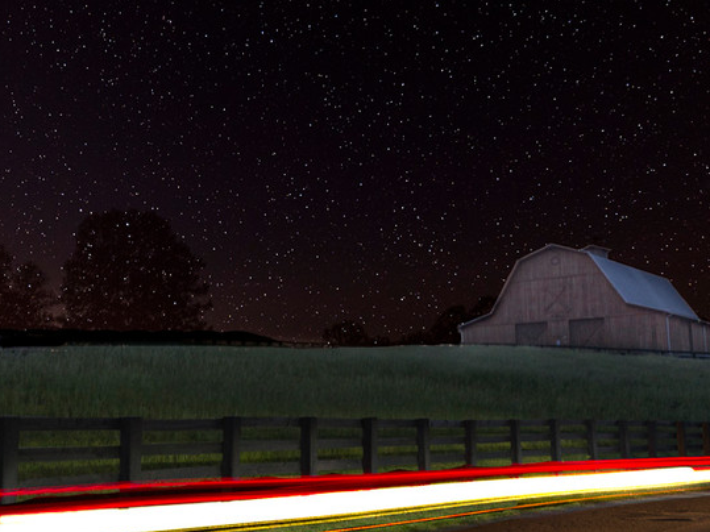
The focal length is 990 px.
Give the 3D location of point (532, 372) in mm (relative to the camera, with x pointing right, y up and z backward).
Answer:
(8228, -4916, -47088)

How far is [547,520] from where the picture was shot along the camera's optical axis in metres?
14.5

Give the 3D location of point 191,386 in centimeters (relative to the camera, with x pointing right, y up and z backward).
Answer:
(-531, -391, -3196)

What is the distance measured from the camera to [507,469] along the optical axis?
2270cm

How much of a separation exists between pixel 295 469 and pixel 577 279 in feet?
169

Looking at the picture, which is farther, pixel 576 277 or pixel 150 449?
pixel 576 277

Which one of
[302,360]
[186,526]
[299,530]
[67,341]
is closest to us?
[186,526]

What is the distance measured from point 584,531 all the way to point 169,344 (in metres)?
46.6

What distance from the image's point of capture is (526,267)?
6913 cm

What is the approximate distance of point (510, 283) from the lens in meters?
69.9

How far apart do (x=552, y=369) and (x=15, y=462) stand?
3944 centimetres

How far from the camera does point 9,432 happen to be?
12.0 m

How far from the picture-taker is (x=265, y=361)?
44119 mm

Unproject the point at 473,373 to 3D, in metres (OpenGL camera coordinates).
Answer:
(5.31, -4.83, -45.49)

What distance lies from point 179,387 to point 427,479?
569 inches

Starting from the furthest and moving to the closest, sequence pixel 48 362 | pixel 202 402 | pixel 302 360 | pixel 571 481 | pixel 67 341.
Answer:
1. pixel 67 341
2. pixel 302 360
3. pixel 48 362
4. pixel 202 402
5. pixel 571 481

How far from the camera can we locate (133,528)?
9138mm

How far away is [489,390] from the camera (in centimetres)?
3943

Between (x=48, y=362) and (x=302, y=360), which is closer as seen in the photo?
(x=48, y=362)

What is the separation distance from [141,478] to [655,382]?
36660 mm

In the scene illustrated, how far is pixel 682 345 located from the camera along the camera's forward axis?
66695mm

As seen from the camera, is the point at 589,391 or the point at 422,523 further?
the point at 589,391

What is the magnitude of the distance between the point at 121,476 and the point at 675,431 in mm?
22451
